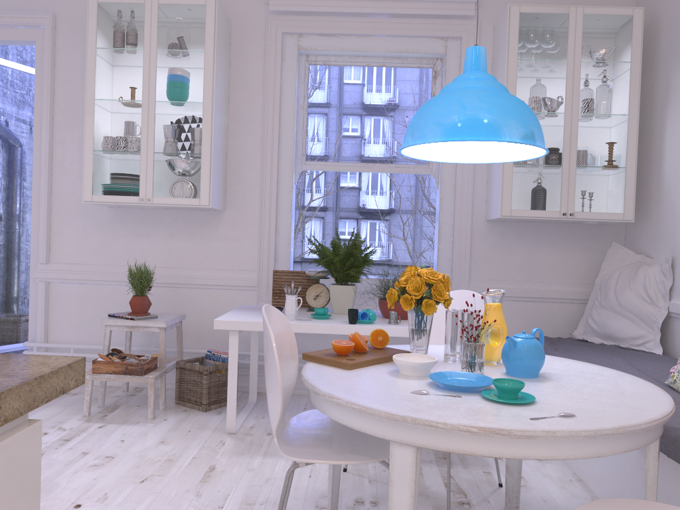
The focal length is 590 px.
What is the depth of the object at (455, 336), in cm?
215.8
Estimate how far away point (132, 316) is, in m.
3.66
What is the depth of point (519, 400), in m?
1.63
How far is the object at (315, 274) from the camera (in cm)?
367.2
